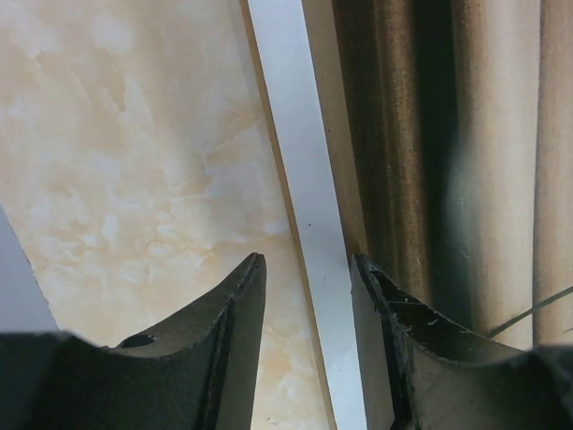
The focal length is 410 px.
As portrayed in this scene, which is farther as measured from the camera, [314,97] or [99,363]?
[314,97]

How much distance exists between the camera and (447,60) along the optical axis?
0.120m

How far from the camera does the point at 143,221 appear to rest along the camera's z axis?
176mm

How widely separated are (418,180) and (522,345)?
0.073 metres

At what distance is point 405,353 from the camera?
6.5 cm

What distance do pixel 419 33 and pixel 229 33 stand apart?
0.063 meters

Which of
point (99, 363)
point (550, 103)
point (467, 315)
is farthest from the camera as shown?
point (467, 315)

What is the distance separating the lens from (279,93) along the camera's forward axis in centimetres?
14.0

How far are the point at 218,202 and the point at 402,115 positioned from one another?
7.8 cm

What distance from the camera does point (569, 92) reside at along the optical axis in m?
0.114

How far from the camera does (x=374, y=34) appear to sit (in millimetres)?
124

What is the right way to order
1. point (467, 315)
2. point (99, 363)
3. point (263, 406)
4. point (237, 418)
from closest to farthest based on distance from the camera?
1. point (99, 363)
2. point (237, 418)
3. point (467, 315)
4. point (263, 406)

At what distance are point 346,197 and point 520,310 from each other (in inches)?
2.92

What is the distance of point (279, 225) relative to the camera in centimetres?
15.8

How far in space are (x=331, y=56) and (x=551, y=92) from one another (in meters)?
0.068

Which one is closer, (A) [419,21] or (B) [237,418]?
(B) [237,418]

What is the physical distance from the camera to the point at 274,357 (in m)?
0.182

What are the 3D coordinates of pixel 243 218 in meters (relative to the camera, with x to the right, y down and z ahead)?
(-0.017, 0.001, 0.162)

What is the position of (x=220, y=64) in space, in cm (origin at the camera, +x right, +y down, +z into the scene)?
(-2.3, -5.3, 14.3)

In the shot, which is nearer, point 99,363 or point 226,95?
point 99,363

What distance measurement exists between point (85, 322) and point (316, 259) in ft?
0.422

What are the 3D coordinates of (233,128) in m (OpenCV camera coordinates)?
(-0.019, -0.032, 0.150)

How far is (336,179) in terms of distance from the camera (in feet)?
0.469
